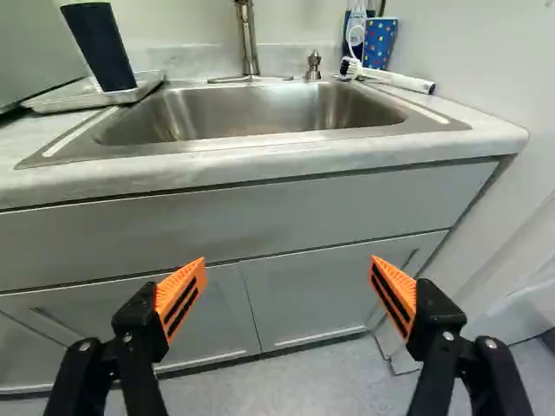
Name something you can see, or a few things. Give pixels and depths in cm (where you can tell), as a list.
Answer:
- tray (63,103): 37.9 cm
- sink (251,113): 56.8 cm
- dotted blue cup (381,44)
- desk (490,133): 31.1 cm
- white-handled brush (399,82): 51.1 cm

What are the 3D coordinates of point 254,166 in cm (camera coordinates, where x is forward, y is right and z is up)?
(27.4, -4.1, 6.5)

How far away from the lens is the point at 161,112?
1.629ft

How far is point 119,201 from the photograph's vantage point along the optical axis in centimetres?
27.1

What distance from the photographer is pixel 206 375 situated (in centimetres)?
87.6

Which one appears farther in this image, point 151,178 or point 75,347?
point 151,178

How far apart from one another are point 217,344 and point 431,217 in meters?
0.726

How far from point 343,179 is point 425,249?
0.340 m

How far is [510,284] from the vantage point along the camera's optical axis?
1.263 feet

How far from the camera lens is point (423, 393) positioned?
0.268ft

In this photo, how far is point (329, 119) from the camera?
0.602m

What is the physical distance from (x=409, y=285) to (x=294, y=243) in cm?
27.1

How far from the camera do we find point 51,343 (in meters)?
0.482

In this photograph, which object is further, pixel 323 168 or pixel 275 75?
pixel 275 75

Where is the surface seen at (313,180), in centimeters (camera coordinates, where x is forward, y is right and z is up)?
(30.5, 4.1, 5.2)

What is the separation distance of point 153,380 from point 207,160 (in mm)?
229

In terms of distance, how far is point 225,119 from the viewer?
0.566 meters

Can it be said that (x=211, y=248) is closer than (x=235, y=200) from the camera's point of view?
No
